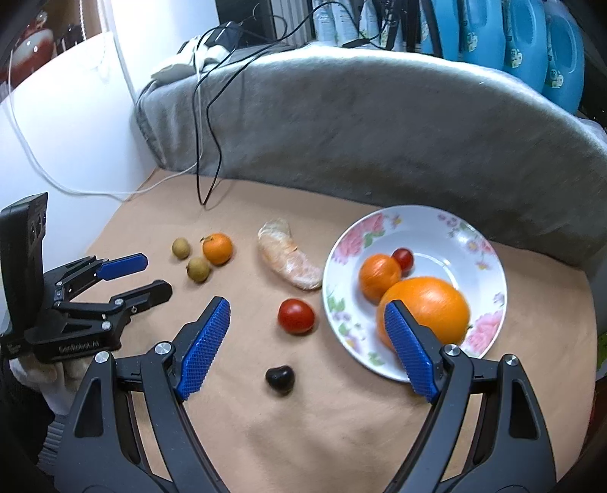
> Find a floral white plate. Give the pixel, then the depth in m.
(478, 235), 0.19 metres
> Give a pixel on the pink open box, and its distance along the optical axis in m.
No pink open box in view.
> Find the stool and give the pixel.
Stool not visible.
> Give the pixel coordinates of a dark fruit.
(279, 379)
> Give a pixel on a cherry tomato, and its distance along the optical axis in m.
(404, 258), 0.21 metres
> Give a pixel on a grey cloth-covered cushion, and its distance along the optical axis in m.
(379, 125), 0.21 metres
